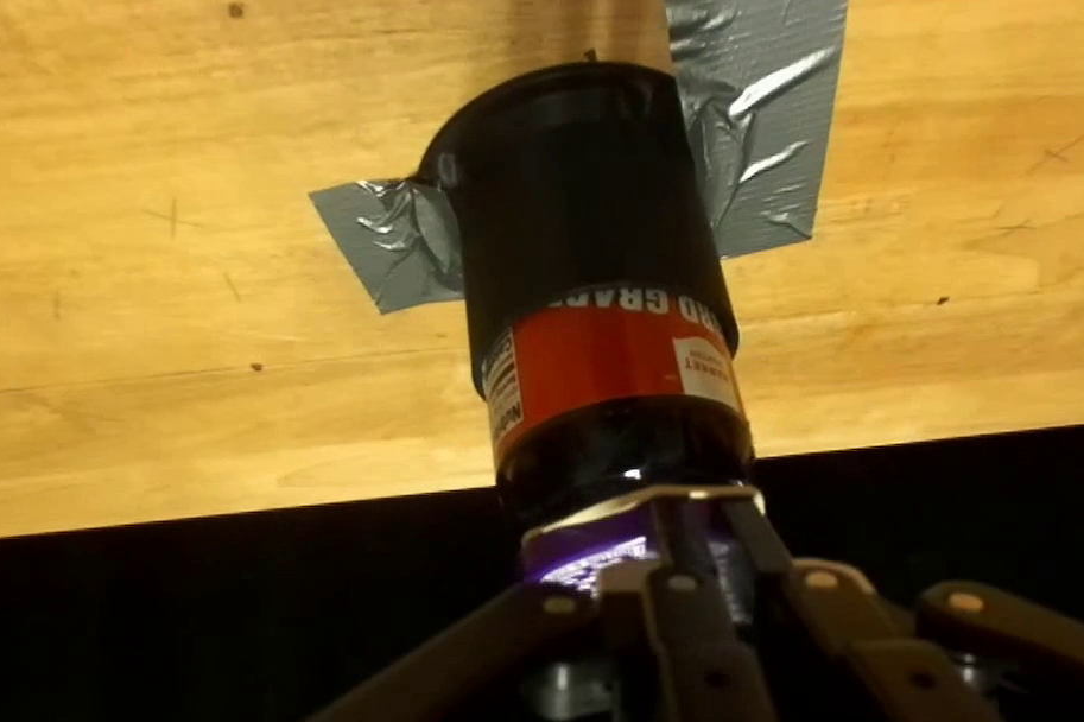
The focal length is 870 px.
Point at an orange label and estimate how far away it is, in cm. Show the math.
Position in the image: (614, 359)
Edge pixels: (483, 385), (725, 344)
Apparent size = √((725 − 483)² + (385 − 344)²) = 245 px
Real size ≈ 6.5 cm
Depth = focal length × real size ÷ apparent size = 870 × 6.5 ÷ 245 = 23.1 cm
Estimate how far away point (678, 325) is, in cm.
22.3
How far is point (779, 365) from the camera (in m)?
0.418
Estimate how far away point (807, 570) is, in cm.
13.1
